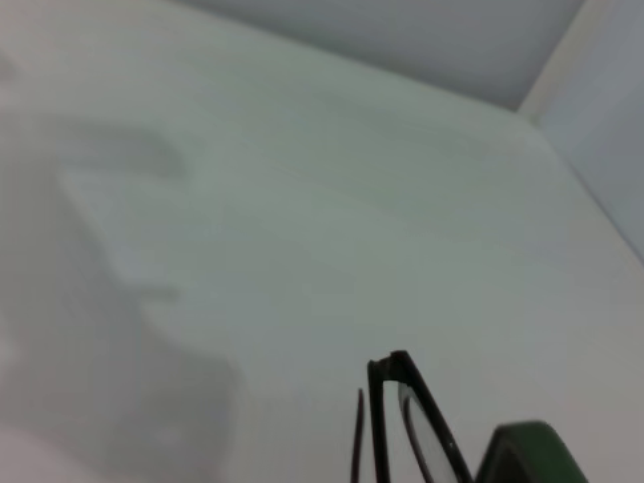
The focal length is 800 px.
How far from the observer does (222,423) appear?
312 millimetres

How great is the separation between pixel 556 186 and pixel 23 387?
49.9cm

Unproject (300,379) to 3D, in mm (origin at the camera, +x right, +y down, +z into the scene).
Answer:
(-9, 60, 349)

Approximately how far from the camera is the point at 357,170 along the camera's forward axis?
0.538 metres

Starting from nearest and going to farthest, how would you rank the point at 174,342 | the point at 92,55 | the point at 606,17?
the point at 174,342
the point at 92,55
the point at 606,17

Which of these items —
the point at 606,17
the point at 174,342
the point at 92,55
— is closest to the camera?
the point at 174,342

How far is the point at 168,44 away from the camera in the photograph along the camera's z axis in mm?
570

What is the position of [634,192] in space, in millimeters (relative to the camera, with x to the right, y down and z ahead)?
(243, -38, 631)

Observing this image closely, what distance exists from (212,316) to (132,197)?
0.084 metres

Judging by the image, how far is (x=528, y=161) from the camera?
2.287 ft

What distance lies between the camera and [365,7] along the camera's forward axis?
70.1 centimetres

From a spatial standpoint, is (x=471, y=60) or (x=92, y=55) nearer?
(x=92, y=55)

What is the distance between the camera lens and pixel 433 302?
446 mm

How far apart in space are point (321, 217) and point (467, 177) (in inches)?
7.23

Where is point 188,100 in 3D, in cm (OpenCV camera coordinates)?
(-8.5, -9.0, 51.1)

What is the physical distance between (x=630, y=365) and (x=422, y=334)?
147 millimetres

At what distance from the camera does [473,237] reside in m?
0.532

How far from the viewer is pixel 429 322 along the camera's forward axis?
0.428 m

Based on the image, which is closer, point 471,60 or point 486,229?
point 486,229

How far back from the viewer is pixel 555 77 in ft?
2.386

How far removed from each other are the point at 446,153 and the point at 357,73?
115mm

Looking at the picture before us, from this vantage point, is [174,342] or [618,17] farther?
[618,17]

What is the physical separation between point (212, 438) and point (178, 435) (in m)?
0.013
